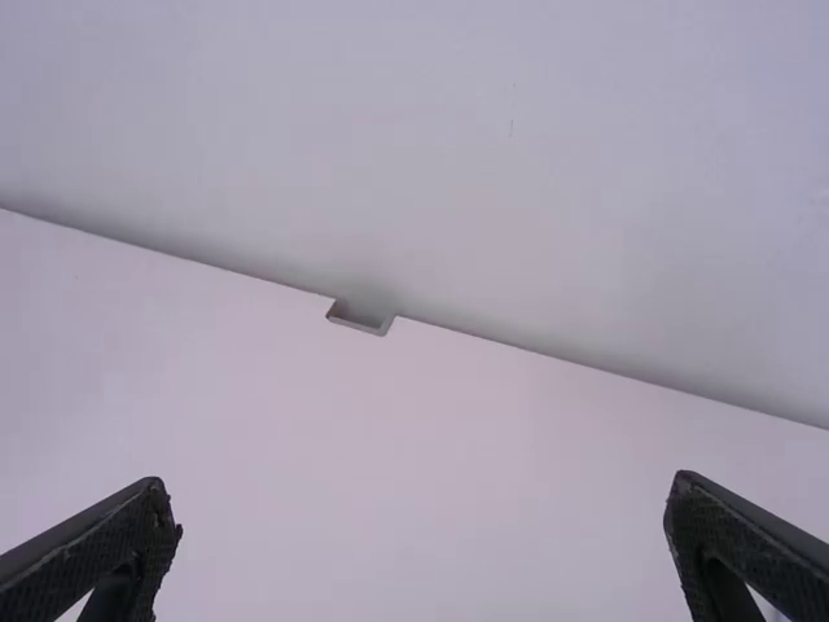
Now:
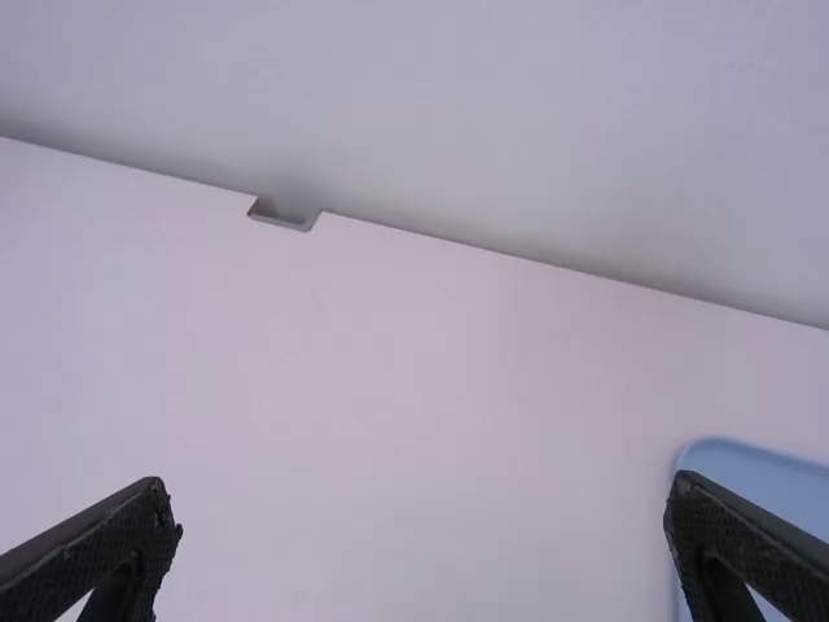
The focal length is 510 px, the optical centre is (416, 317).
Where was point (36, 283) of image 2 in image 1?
[134, 377]
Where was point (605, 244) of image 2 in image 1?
[675, 357]
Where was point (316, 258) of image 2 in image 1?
[391, 362]
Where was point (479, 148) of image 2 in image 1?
[552, 265]
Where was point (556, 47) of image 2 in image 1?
[630, 180]
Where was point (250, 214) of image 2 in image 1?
[328, 316]
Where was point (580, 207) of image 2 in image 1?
[651, 322]
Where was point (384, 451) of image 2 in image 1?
[459, 568]
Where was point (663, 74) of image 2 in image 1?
[735, 206]
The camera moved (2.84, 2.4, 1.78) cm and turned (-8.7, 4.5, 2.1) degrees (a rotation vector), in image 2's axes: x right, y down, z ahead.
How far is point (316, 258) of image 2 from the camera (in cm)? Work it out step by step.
In image 1: (391, 362)
Lens distortion: small
Without the rotation = (391, 362) rotated by (8.7, -4.5, -2.1) degrees = (351, 286)
Parallax in x = 351 - 316 = 35 px
Pixels from centre = 351 - 416 = -65 px
Depth = (focal length × move right - pixels from centre × move ahead) / parallax = (510 × 2.84 - (-65) × 1.78) / 35 = (1448.4 - (-115.7)) / 35 = 1564.1 / 35 = 44.7 cm
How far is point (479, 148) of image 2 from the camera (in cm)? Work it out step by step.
In image 1: (552, 265)
Lens distortion: small
Without the rotation = (552, 265) rotated by (8.7, -4.5, -2.1) degrees = (510, 182)
Parallax in y = 182 - 148 = 34 px
Pixels from centre = 182 - 317 = -135 px
Depth = (focal length × move down - pixels from centre × move ahead) / parallax = (510 × 2.4 - (-135) × 1.78) / 34 = (1224 - (-240.3)) / 34 = 1464.3 / 34 = 43.1 cm
